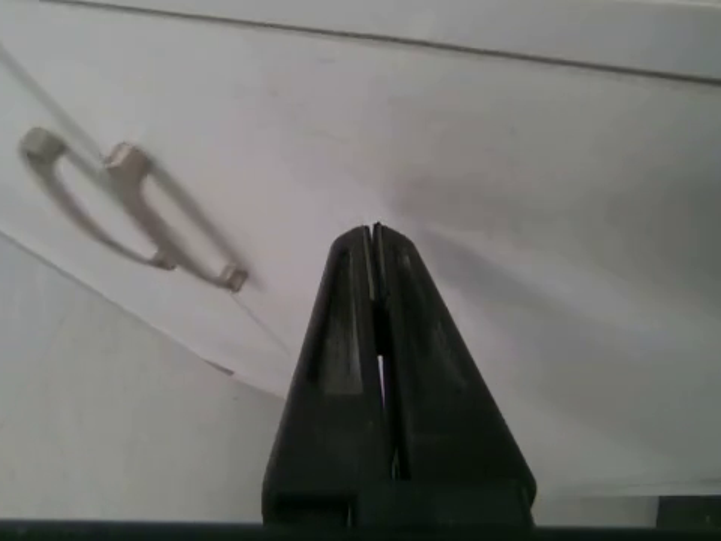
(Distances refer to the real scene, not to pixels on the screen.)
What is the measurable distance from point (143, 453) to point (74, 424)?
0.588 feet

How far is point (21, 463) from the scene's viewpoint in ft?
3.15

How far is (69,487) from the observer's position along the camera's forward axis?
36.44 inches

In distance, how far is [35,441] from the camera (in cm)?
97.5

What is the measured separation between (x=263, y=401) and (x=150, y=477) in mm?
255

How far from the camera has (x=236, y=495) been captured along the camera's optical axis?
0.87m

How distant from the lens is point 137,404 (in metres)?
0.97

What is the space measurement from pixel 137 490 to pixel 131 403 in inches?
6.64

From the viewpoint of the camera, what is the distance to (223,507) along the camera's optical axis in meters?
0.87

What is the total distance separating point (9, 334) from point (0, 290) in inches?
5.43

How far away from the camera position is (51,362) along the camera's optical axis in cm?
105.5

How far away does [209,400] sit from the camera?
0.95 m

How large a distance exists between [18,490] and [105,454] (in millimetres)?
194

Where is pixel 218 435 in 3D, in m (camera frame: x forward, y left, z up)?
(0.919, 0.272, -0.312)

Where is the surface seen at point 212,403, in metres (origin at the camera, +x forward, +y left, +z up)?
(0.944, 0.291, -0.259)

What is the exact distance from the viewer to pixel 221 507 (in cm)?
87.0

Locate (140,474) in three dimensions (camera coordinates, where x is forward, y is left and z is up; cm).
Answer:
(91.3, 42.1, -38.8)
